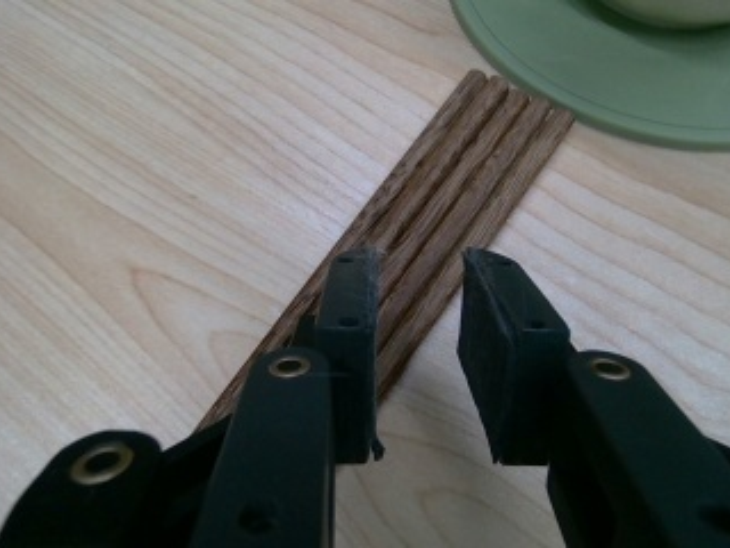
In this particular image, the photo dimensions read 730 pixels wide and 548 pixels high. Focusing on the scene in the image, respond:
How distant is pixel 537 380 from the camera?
7.4 centimetres

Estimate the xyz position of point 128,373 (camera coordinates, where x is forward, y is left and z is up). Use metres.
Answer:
(0.130, 0.061, -0.026)

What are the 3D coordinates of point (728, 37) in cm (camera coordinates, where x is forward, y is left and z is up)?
(16.8, -12.7, 8.2)

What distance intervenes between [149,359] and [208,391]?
0.019 meters

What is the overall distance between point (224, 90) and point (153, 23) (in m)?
0.044

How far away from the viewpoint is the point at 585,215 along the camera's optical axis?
0.145m

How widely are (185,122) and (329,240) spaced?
6.6 centimetres

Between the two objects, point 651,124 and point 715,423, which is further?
point 651,124

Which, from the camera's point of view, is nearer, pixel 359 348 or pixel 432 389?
pixel 359 348

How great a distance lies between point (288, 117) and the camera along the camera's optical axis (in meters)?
0.163

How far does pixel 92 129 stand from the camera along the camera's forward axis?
0.163 m

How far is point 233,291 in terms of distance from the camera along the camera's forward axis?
138 mm

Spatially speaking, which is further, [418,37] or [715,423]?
[418,37]

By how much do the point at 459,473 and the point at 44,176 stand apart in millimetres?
150

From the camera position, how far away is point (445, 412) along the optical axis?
123 millimetres

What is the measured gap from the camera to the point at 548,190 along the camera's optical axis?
149mm

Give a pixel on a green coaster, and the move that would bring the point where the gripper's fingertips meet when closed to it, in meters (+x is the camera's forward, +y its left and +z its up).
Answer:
(674,78), offset (0.049, -0.091, 0.072)

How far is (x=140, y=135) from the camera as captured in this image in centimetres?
16.1
